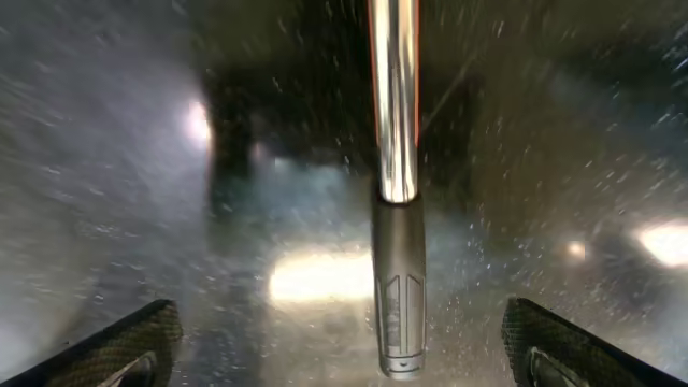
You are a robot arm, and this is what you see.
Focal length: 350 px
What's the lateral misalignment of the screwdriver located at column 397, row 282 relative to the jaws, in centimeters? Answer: 1.6 centimetres to the right
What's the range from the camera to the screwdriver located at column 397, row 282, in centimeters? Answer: 10.6 centimetres
